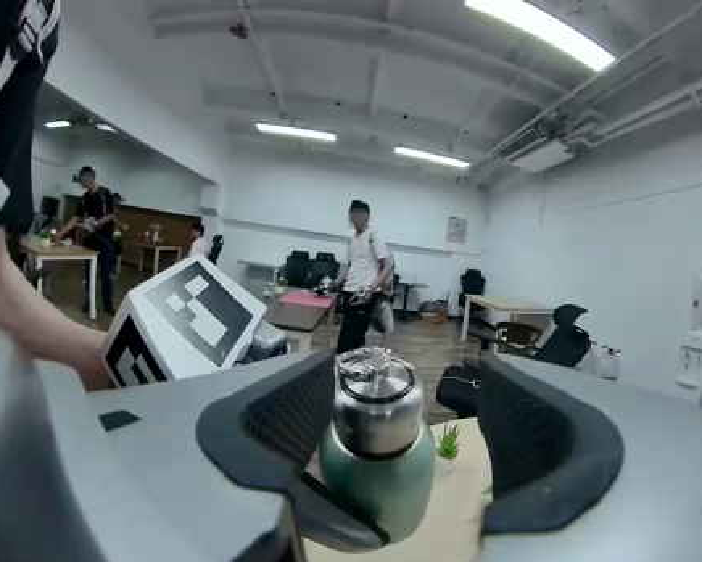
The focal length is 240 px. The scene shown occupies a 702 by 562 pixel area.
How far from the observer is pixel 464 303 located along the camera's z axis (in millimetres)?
4447

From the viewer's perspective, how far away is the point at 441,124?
306.7cm

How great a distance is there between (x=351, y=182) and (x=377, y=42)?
279.1cm

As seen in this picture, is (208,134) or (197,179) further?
(197,179)

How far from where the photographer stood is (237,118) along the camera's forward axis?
3764 mm

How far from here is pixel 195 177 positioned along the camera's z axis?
4331 millimetres

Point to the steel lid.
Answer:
[377,401]

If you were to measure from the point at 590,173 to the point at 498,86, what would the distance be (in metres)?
1.636

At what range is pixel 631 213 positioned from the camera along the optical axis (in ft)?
4.575

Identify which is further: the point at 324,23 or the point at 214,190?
the point at 214,190

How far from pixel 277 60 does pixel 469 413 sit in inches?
156.09

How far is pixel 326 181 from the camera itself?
4.483m

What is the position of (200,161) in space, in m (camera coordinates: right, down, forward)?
(-2.692, -1.906, 3.723)

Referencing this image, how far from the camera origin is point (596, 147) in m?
1.713

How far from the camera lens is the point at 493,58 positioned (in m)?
1.509

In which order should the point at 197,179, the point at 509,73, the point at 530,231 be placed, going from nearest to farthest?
the point at 509,73, the point at 530,231, the point at 197,179

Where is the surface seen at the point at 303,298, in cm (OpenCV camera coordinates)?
(-38.4, 14.6, 203.2)

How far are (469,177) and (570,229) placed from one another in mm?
2463
